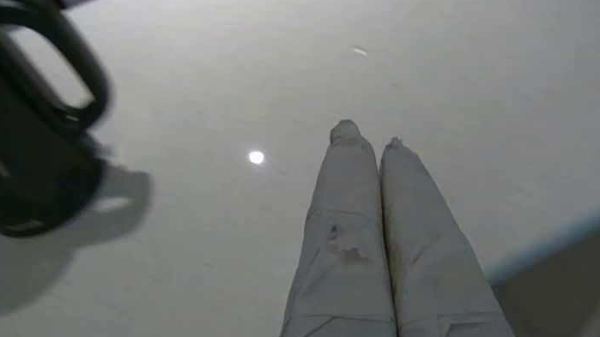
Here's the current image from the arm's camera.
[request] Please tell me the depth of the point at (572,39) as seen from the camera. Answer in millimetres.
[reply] 576 mm
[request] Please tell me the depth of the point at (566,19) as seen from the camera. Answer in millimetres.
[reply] 594 mm
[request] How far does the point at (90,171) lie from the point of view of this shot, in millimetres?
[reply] 551 mm
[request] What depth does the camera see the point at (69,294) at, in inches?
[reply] 19.3 in
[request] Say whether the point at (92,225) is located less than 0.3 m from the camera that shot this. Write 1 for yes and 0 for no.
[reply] 0
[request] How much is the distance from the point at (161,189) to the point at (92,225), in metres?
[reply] 0.072 m
